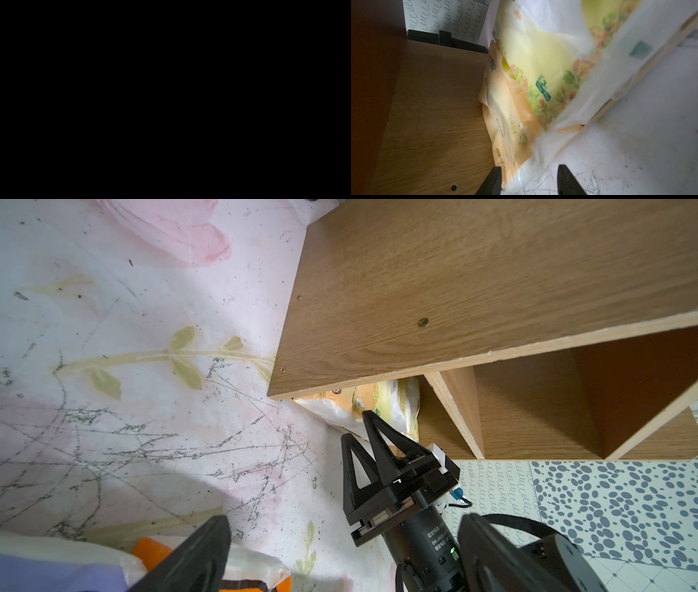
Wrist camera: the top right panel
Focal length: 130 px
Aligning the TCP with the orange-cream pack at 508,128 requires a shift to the left.
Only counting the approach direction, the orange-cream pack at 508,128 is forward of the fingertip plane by 3.5 cm.
